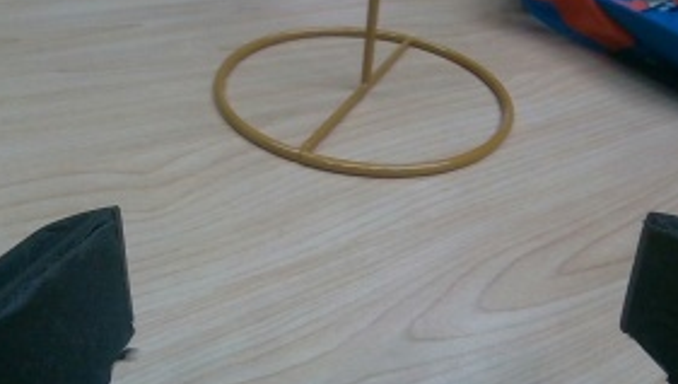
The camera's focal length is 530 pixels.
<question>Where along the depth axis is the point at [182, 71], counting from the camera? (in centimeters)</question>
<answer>Approx. 29.6 cm</answer>
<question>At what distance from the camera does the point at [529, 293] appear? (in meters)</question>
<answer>Approx. 0.184 m</answer>
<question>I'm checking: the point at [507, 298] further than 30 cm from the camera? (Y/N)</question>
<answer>N</answer>
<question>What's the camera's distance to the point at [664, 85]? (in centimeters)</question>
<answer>Approx. 33.3 cm</answer>
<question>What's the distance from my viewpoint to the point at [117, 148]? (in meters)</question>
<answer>Approx. 0.232 m</answer>
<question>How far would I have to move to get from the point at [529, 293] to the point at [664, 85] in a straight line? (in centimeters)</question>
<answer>Approx. 22.6 cm</answer>
